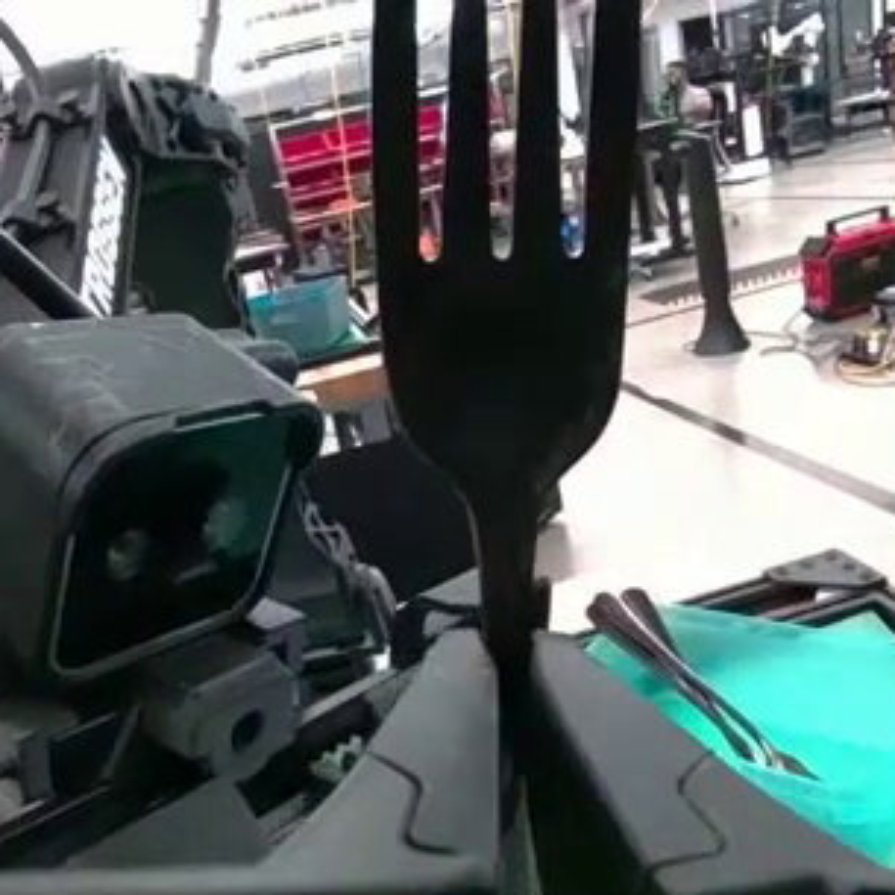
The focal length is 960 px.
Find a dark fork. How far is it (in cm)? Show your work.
Location: (500, 327)
Edge pixels: (385, 356), (620, 356)
Apparent size = 620 - 385 = 235 px
Physical size ≈ 2.4 cm
Distance from the camera = focal length · physical size / apparent size = 960 · 2.4 / 235 = 9.8 cm
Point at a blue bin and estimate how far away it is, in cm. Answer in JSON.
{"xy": [834, 688], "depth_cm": 54.4}
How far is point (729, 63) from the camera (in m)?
5.341
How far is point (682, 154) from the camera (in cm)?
430.3
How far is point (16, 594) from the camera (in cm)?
15.5
